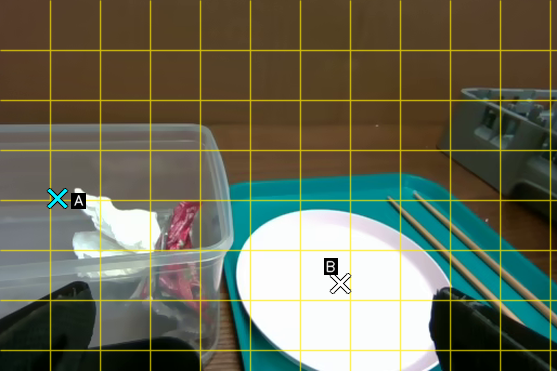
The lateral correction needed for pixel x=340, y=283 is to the right.
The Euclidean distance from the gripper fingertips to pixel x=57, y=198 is 321 millimetres.
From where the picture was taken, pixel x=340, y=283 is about 313 millimetres away.
